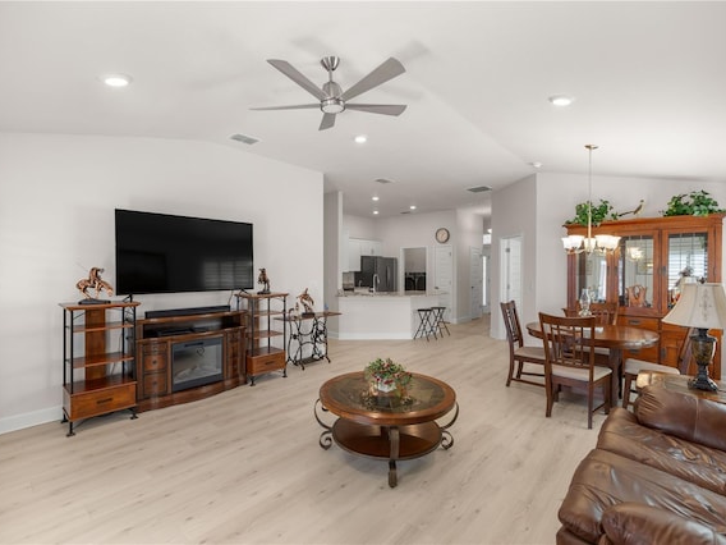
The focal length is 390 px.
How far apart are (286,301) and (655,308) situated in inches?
188

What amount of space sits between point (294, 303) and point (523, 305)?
3777 mm

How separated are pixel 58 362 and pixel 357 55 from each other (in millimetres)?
3751

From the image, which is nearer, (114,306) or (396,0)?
(396,0)

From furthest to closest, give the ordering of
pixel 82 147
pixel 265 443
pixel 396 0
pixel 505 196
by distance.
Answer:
1. pixel 505 196
2. pixel 82 147
3. pixel 265 443
4. pixel 396 0

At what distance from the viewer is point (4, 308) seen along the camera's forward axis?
3419mm

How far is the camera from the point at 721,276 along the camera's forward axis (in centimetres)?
457

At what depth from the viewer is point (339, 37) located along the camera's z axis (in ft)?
7.90

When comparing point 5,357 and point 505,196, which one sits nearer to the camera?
point 5,357

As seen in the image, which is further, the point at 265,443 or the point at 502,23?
the point at 265,443

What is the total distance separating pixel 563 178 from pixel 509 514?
17.3 ft

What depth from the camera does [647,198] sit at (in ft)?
18.3

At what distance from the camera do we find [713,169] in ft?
14.9

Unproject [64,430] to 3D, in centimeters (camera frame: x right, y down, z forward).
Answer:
(-257, 136, 341)

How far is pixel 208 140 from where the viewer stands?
15.0ft

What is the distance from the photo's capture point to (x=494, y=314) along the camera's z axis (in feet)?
24.7

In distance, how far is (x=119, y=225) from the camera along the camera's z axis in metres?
3.78

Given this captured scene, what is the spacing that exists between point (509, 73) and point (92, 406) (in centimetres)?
427

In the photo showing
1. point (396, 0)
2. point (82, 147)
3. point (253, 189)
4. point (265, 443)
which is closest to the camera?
point (396, 0)

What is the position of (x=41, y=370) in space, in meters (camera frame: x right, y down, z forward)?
(-2.91, 0.89, 3.60)

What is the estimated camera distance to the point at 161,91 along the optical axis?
3.07 meters

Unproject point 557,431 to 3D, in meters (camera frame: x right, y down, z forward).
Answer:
(1.68, 1.37, 3.34)

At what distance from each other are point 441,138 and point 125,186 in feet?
11.2
